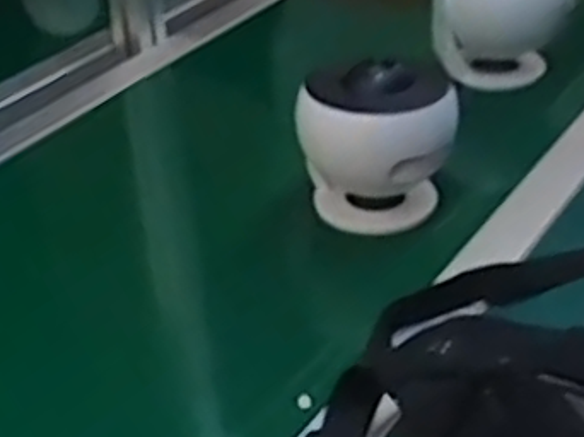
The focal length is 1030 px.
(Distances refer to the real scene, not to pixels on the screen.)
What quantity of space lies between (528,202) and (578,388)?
1.698ft

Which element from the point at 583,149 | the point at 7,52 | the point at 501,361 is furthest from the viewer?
the point at 7,52

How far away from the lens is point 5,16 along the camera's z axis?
1.480 meters

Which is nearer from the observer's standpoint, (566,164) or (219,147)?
(566,164)

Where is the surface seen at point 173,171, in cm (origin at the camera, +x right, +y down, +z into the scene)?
(-13.8, -5.4, 119.2)

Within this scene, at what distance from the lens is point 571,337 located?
0.566 meters

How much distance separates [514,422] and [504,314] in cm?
13.3

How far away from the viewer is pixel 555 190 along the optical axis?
975mm

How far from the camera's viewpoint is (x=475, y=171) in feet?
3.258

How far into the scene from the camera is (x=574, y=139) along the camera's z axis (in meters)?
0.896

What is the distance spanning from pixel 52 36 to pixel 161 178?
430 mm

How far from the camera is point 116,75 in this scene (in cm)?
110.0

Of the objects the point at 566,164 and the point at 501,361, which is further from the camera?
the point at 566,164

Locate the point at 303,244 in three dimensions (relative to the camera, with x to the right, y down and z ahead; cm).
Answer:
(1.2, 2.9, 111.8)

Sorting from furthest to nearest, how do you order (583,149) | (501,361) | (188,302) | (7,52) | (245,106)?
1. (245,106)
2. (7,52)
3. (188,302)
4. (583,149)
5. (501,361)

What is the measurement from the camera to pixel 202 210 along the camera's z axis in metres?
1.220

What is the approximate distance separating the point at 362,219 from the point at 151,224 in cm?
46.9

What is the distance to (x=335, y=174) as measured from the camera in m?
0.770

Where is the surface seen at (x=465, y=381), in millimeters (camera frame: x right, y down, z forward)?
(92, 86, 545)

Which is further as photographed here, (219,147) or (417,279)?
(219,147)

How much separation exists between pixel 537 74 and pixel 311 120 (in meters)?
0.351

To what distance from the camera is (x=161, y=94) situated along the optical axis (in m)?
1.146

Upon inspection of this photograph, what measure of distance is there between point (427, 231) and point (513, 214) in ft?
0.410
